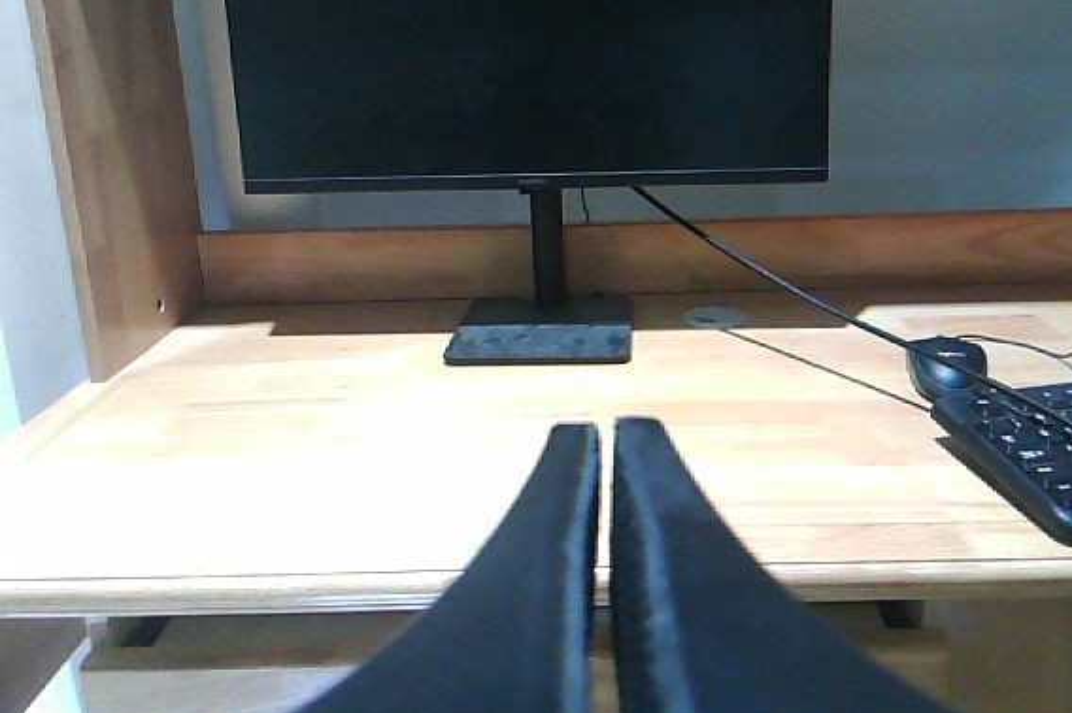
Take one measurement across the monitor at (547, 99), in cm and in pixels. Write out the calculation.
Physical size ≈ 54.6 cm
Opposite edges: (234, 99), (827, 99)
Size in the image = 827 − 234 = 593 px
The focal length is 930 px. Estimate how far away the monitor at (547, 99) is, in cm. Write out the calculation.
Depth = focal length × physical size / size in the image = 930 × 54.6 / 593 = 85.6 cm
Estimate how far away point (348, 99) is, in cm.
85.8
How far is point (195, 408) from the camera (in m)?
0.765
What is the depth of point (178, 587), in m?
0.541
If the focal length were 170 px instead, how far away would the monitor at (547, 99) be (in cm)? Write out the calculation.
Depth = focal length × physical size / size in the image = 170 × 54.6 / 593 = 15.7 cm
